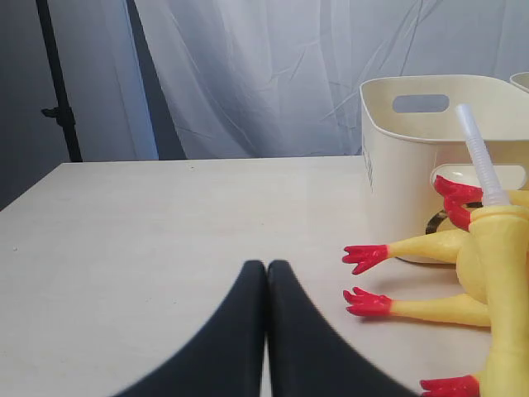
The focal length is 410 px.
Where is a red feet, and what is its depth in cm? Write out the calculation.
Location: (366, 255)
Edge pixels: (343, 260), (385, 259)
Apparent size = √((385 - 343)² + (260 - 259)²) = 42 px
Physical size ≈ 3.8 cm
Depth = focal length × physical size / apparent size = 410 × 3.8 / 42 = 37.1 cm
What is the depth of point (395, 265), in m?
0.425
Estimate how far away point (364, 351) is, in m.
0.336
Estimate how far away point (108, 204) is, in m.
0.575
